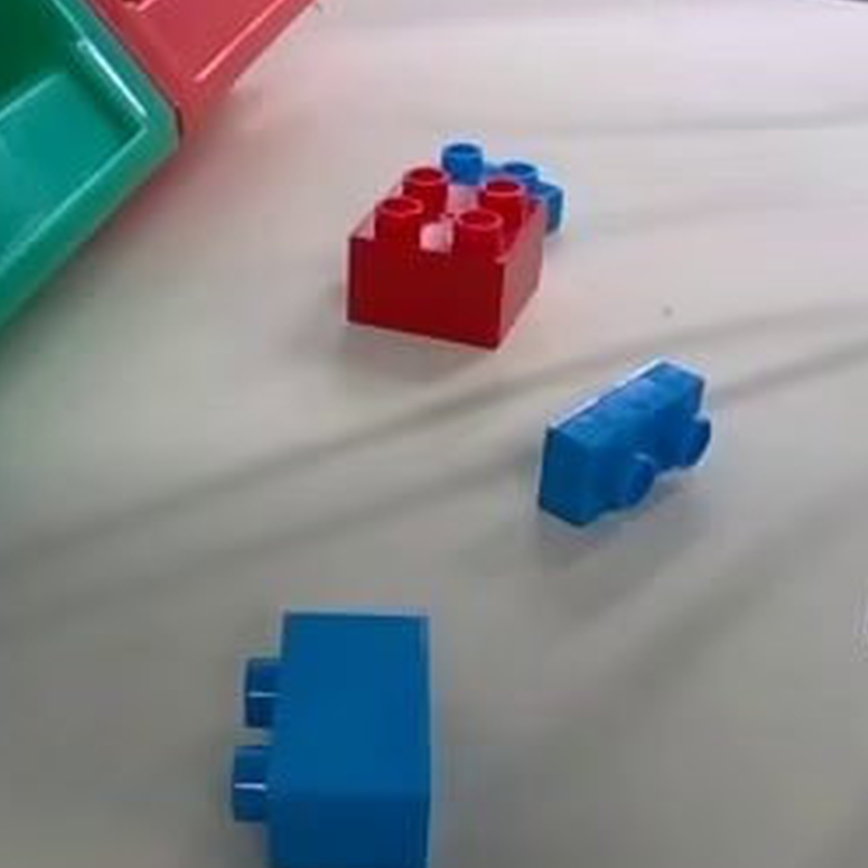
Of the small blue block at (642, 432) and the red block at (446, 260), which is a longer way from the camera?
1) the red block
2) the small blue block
1
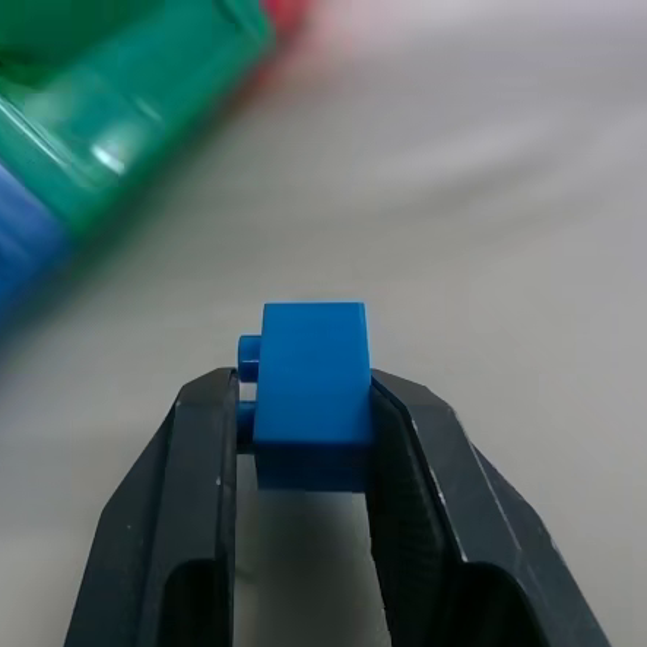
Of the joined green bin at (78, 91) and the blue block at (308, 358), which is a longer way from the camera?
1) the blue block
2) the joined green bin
2
